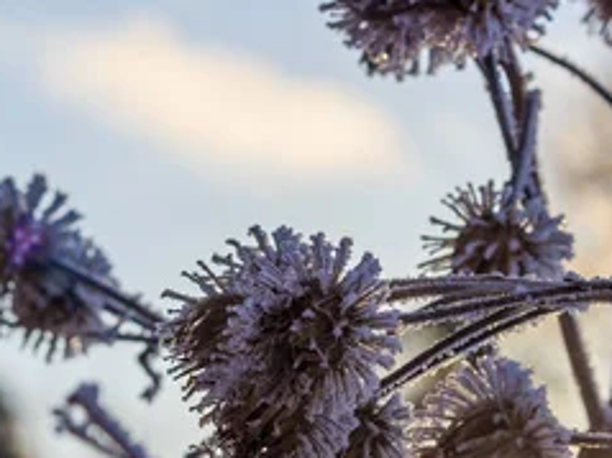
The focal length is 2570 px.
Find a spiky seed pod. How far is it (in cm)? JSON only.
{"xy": [303, 341], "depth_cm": 36.5}
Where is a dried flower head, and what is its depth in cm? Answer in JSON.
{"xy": [495, 449], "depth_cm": 36.3}
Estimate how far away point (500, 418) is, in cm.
36.4
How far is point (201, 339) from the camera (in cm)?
38.1
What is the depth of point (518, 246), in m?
0.436
